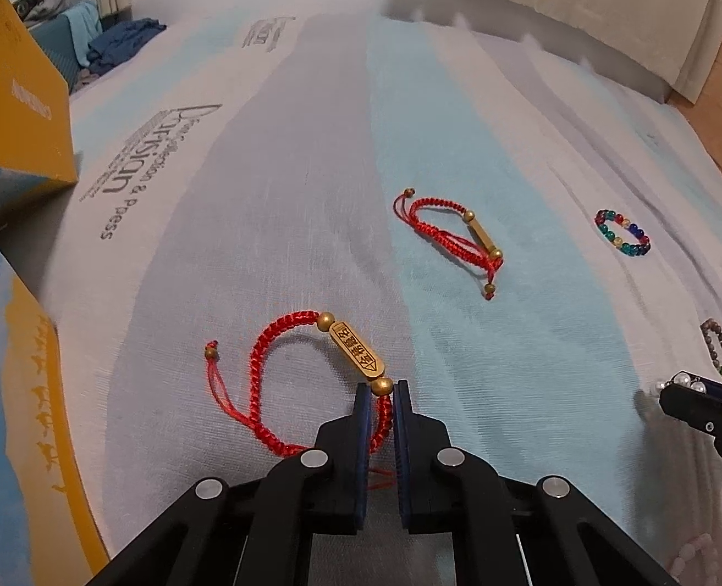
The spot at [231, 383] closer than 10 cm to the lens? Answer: no
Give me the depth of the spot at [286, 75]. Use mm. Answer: about 423 mm
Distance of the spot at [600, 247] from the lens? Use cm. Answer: about 22.7 cm
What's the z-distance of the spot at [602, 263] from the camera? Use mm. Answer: about 214 mm
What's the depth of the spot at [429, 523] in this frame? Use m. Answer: about 0.058 m
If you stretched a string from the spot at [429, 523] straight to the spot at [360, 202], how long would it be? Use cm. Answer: about 19.8 cm
